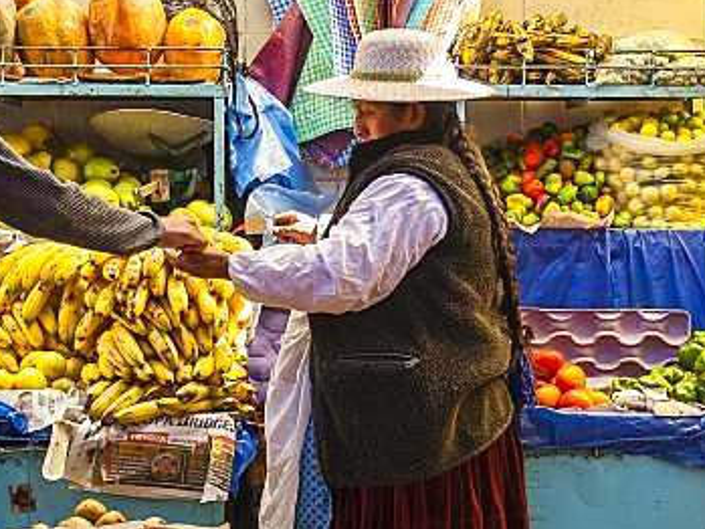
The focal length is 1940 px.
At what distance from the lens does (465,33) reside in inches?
265

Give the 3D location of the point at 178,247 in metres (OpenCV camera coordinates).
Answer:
(-0.44, -0.04, 4.97)

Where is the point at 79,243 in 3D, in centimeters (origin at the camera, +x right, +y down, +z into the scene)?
(-66, -5, 484)

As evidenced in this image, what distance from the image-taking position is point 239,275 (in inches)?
196

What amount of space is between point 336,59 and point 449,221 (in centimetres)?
161

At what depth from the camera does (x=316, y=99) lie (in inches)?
264

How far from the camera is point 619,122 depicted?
22.3 ft

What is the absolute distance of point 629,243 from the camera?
253 inches

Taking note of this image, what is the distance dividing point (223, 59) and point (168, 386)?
4.18 ft

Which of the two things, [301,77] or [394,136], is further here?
[301,77]

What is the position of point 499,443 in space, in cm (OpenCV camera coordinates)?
(41, 50, 541)

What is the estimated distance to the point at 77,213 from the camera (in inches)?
189

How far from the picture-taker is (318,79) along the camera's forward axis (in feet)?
22.3

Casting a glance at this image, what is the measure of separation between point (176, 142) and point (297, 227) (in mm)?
1389

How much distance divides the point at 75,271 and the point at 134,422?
551 mm

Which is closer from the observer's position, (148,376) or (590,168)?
(148,376)

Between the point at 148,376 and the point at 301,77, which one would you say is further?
the point at 301,77

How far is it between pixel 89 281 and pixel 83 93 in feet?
2.54

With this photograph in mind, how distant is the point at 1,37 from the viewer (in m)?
6.42

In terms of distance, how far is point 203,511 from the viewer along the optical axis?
225 inches

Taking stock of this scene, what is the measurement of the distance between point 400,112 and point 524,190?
1.50 meters
